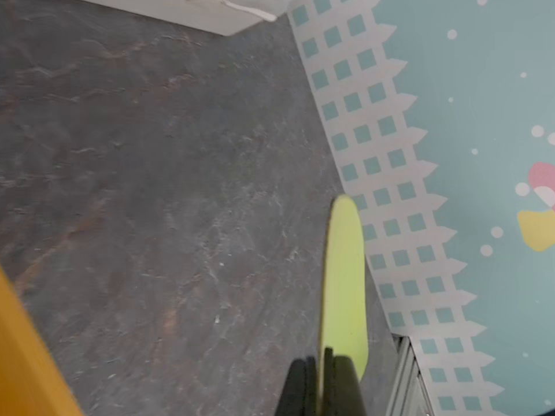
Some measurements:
the point at 469,151 distance from viewpoint: 0.64m.
Euclidean distance the point at 213,179 to the point at 106,71: 0.14m.
camera-to-point at 72,409 distance: 0.20m.
farther object (the point at 213,179 | the point at 106,71): The point at 213,179.
spatial distance the point at 96,260 to the point at 142,199: 0.06m.
the point at 72,409 to the point at 292,300 straight line: 0.31m.
the point at 142,199 distance to camera: 0.33m.
closer to camera (the point at 96,260 vs the point at 292,300): The point at 96,260.
